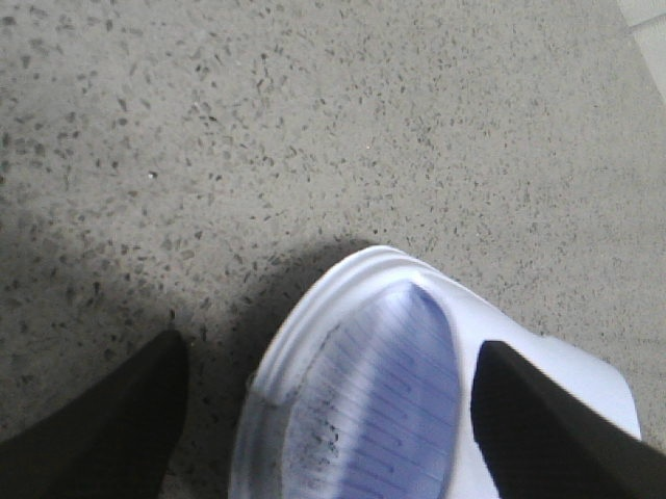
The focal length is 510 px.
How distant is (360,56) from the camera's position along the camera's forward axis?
18.3 centimetres

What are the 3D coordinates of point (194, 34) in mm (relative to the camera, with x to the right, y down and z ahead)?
(-38, -53, 140)

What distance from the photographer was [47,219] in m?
0.112

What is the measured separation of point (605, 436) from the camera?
0.256 feet

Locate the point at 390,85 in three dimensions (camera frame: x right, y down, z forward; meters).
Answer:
(0.021, -0.054, 0.193)

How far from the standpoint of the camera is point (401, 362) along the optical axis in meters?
0.149

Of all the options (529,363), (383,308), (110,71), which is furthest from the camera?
(383,308)

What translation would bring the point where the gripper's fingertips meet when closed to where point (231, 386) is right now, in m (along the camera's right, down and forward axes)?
(-0.027, 0.009, 0.022)

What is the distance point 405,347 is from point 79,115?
0.105 meters

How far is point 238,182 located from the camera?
14.5 centimetres

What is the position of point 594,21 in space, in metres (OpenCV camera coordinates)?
(0.169, -0.134, 0.335)

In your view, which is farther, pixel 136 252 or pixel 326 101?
pixel 326 101

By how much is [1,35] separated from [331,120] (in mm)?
93

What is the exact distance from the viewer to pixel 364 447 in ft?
0.457

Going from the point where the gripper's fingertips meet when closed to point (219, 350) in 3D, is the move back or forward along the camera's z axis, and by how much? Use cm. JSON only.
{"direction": "forward", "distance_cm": 2.0}

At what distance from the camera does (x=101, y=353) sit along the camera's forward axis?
117 mm

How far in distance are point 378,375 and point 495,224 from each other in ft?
0.386

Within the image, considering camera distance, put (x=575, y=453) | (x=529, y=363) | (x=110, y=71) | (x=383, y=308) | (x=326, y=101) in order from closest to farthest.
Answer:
(x=575, y=453), (x=529, y=363), (x=110, y=71), (x=383, y=308), (x=326, y=101)

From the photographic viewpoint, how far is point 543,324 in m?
0.256

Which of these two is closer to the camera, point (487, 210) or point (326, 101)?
point (326, 101)

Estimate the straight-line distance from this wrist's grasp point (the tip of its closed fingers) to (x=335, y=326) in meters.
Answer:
0.018

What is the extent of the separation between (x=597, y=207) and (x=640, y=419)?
141mm

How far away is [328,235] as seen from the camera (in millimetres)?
166

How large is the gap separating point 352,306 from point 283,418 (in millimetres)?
34

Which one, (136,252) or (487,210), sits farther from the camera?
(487,210)

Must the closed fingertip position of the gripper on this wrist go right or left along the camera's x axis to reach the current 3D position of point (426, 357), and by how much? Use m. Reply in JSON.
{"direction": "right", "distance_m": 0.027}

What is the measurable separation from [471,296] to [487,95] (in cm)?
11.2
